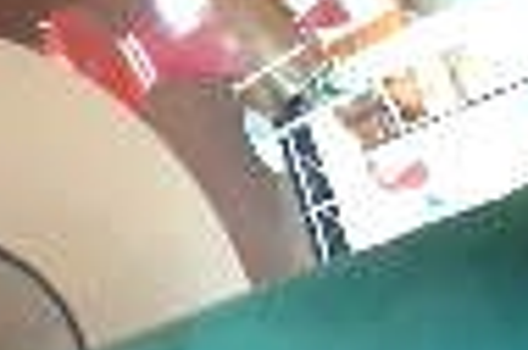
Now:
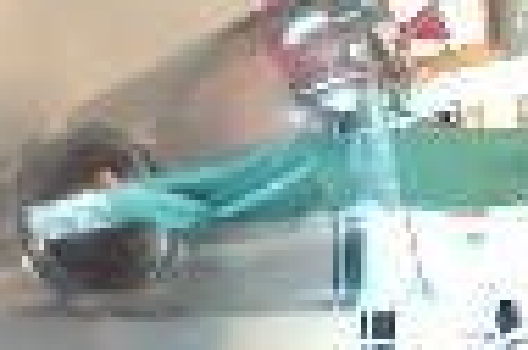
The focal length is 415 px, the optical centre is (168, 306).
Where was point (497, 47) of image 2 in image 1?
[407, 9]
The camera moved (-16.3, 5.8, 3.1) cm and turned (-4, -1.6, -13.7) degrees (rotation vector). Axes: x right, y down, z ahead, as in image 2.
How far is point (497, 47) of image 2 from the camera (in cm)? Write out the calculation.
In image 1: (407, 9)
Lens distortion: too large to triangulate
Estimated depth ≈ 414.6 cm
